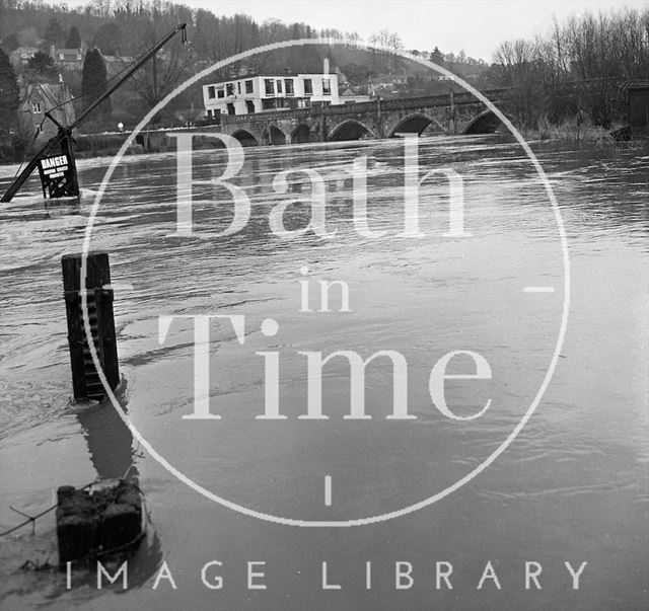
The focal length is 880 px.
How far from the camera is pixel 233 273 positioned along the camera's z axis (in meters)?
11.5

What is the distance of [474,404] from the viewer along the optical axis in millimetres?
6234

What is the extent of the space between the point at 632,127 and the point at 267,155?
21.1 metres

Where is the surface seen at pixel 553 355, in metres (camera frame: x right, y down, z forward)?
(1.86, 0.40, 7.14)

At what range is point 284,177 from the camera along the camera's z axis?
2958cm

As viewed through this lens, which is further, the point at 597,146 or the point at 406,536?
the point at 597,146

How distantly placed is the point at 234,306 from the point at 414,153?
34026 mm

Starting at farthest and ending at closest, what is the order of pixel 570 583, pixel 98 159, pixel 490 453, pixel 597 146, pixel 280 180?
pixel 98 159
pixel 597 146
pixel 280 180
pixel 490 453
pixel 570 583

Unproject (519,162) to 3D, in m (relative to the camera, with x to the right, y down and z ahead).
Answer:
(6.74, -4.94, 30.30)

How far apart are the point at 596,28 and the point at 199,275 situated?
6185 centimetres

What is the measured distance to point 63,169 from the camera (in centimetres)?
2489

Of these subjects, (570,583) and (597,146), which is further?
(597,146)

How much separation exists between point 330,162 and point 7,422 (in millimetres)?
32336

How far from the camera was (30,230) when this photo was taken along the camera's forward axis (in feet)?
59.0

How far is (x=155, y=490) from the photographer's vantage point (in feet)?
16.8

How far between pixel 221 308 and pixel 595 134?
3728cm

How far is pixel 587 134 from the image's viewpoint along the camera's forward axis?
143 feet

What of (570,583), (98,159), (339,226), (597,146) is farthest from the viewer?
(98,159)

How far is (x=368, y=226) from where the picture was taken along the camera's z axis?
606 inches

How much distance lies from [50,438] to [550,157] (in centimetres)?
2780

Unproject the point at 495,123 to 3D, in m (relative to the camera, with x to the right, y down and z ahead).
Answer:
(13.31, -14.22, 68.31)

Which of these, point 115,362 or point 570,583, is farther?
point 115,362

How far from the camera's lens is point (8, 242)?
16.2 m
